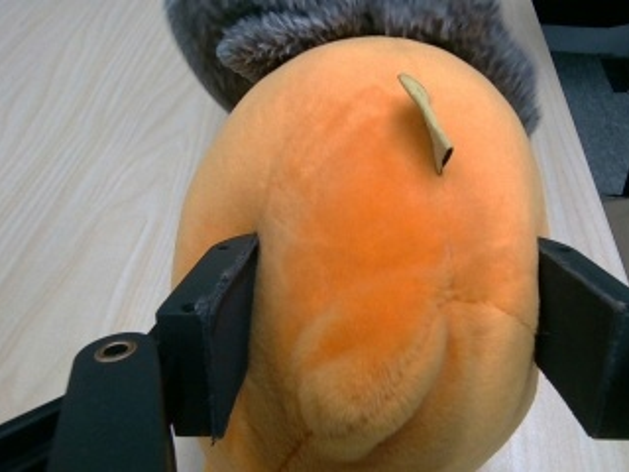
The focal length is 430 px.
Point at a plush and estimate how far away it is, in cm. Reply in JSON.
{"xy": [388, 386], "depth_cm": 7.3}
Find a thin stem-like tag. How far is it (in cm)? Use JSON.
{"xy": [441, 142], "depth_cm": 7.7}
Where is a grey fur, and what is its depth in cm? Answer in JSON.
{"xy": [240, 36], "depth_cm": 11.0}
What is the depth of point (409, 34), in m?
0.126
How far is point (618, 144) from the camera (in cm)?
112.4
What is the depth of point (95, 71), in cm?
31.4
